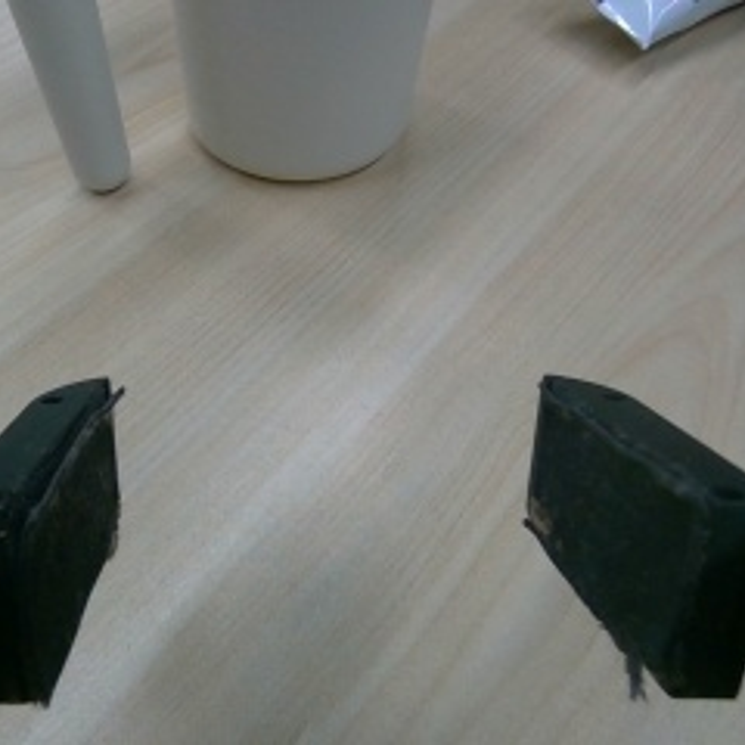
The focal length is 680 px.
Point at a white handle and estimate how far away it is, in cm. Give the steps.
Pixel: (97, 141)
Edges: (47, 100), (108, 78)
Span in the image = sqrt((108 - 47)^2 + (100 - 78)^2) = 65 px
Actual span: about 1.7 cm
Distance from the camera = focal length * actual span / span in the image = 680 * 1.7 / 65 = 17.8 cm
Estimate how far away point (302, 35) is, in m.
0.16
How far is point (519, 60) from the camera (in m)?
0.24
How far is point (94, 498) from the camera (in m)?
0.09
